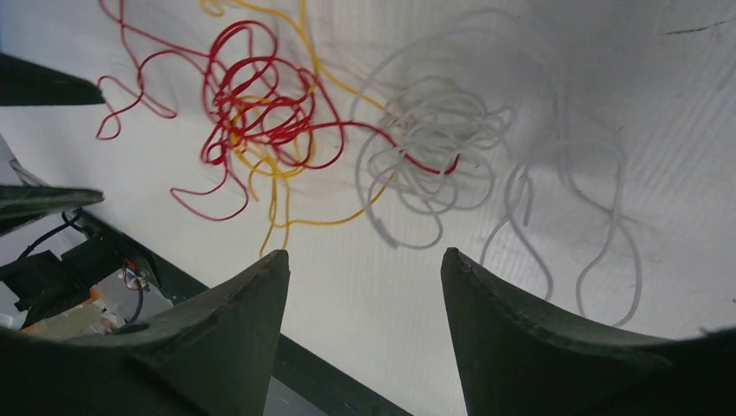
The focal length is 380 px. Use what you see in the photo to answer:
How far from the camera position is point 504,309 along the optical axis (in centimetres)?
8.5

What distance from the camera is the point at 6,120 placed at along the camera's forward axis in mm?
558

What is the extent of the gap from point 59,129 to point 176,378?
1.776 feet

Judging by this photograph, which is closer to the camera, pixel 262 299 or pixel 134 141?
pixel 262 299

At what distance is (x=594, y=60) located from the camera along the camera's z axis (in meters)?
0.135

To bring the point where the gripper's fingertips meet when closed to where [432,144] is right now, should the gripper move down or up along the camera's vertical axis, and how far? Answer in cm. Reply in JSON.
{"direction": "up", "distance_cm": 5.2}

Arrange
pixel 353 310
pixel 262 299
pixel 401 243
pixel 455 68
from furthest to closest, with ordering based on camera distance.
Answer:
1. pixel 353 310
2. pixel 401 243
3. pixel 455 68
4. pixel 262 299

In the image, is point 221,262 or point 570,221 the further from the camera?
point 221,262

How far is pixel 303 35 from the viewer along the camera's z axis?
0.196m

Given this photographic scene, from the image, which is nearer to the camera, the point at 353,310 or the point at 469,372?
the point at 469,372

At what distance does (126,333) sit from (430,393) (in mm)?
300

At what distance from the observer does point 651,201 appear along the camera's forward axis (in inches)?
5.89

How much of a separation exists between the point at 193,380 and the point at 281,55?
0.612ft

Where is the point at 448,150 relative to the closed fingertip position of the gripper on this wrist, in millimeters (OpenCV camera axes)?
(41, -48, 37)

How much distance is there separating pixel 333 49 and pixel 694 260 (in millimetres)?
188

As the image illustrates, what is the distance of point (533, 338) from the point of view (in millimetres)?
68

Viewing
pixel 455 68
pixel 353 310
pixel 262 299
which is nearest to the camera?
pixel 262 299

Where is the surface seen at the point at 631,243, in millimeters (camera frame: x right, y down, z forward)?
(115, 14, 163)

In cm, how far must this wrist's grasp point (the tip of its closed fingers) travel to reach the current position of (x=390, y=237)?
9.4

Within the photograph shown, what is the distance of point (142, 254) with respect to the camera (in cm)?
53.2

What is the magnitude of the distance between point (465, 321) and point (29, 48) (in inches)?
19.67

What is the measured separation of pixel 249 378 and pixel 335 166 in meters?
0.154

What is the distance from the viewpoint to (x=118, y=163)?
413 millimetres

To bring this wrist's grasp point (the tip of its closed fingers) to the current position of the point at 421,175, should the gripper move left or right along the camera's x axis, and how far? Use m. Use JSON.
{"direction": "right", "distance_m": 0.030}

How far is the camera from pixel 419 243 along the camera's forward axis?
0.232 m

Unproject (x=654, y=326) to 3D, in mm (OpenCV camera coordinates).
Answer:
(137, 55, 177)

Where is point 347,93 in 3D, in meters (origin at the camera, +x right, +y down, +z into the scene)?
(-0.011, -0.063, 0.200)
